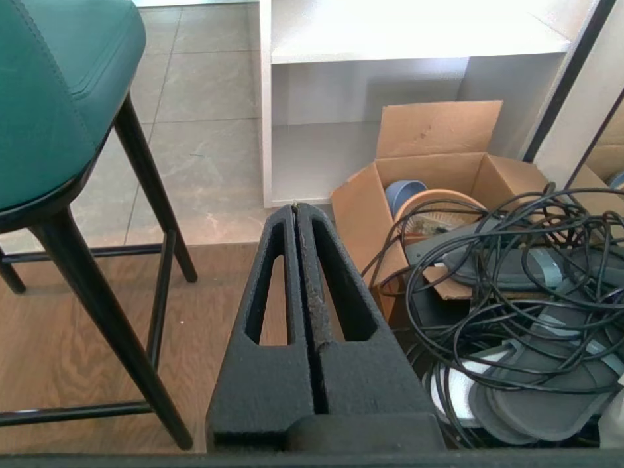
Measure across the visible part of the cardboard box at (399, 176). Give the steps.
True span ≈ 35.5 cm
Opposite edges: (332, 207), (491, 136)
Apparent span = √((491 - 332)² + (207 - 136)²) = 174 px
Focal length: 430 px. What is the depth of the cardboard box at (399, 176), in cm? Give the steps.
Depth = focal length × true span / apparent span = 430 × 35.5 / 174 = 87.7 cm
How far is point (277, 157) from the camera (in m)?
1.112
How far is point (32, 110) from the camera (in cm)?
30.1
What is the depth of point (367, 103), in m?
1.194
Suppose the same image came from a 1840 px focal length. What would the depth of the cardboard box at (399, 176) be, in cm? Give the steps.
Depth = focal length × true span / apparent span = 1840 × 35.5 / 174 = 375.4 cm
